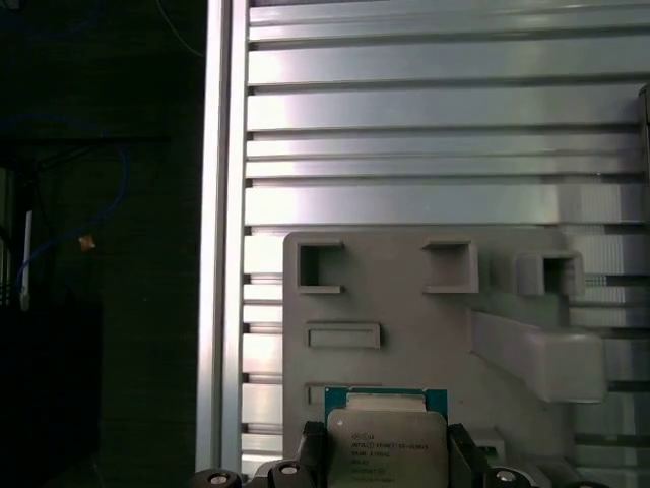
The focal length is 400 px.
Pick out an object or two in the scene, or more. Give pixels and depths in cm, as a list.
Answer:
- grey fixture tray (397,305): 31.0 cm
- cpu (386,439): 12.7 cm

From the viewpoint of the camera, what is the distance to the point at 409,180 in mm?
323

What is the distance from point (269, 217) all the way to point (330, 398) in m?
0.212

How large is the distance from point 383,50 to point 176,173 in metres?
0.988

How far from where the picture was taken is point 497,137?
0.319 m

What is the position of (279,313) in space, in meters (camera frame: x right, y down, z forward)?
(-0.037, 0.052, 0.324)

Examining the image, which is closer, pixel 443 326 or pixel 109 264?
pixel 443 326

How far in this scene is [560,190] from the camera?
1.022 feet

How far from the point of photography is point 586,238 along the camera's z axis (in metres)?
0.307

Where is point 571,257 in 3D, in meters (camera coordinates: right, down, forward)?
(0.164, 0.006, 0.267)

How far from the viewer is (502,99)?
32.0 centimetres

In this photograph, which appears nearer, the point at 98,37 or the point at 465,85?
the point at 465,85

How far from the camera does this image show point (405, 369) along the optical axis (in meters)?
0.306

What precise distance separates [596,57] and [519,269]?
18.3 cm

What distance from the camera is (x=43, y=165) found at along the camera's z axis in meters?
1.131

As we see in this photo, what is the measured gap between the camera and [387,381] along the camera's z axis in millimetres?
305

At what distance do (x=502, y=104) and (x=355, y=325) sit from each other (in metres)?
0.211
